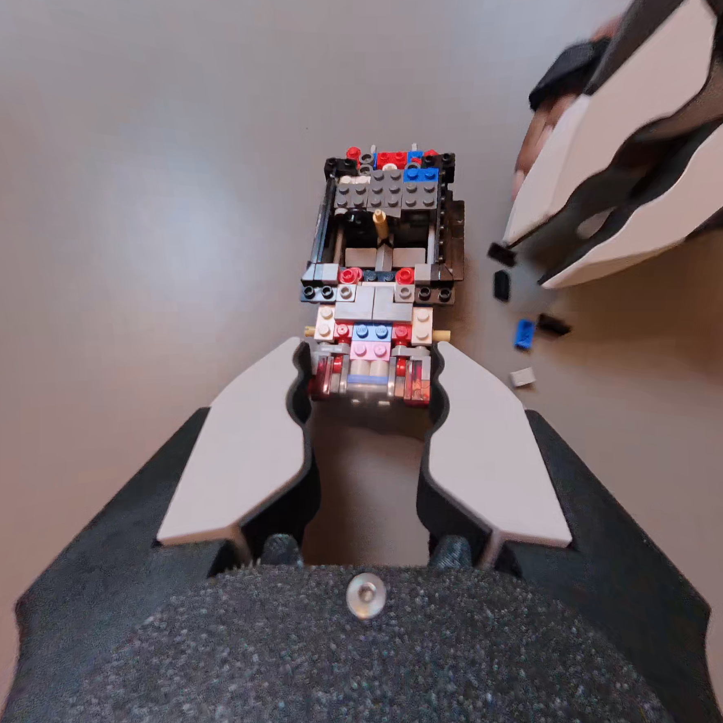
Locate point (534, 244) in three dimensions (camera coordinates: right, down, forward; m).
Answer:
(0.110, -0.074, 0.206)

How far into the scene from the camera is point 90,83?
181 millimetres

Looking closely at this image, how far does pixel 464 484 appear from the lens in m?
0.069

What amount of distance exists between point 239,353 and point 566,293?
0.194 metres

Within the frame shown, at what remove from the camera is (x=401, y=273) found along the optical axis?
0.448 ft

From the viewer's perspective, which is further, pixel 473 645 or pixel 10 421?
pixel 10 421

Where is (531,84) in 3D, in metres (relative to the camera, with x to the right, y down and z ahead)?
(0.127, -0.205, 0.245)

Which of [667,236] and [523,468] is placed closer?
[523,468]

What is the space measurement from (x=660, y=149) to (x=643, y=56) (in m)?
0.063

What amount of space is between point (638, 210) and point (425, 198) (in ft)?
0.288

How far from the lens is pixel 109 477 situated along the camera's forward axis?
5.29 inches

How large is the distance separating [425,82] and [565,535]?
10.88 inches

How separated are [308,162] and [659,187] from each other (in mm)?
170

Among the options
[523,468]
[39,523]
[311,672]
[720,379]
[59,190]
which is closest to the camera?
[311,672]

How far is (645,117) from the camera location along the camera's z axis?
0.123 meters

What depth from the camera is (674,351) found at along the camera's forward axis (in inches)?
8.05

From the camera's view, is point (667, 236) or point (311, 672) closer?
point (311, 672)

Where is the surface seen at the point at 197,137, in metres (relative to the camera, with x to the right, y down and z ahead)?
(-0.088, -0.120, 0.184)

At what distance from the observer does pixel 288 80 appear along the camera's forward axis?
0.205m

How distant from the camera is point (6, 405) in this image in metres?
0.135

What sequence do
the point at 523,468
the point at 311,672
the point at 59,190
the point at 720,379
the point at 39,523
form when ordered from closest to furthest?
the point at 311,672
the point at 523,468
the point at 39,523
the point at 59,190
the point at 720,379

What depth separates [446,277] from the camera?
0.430 ft

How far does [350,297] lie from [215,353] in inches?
2.70
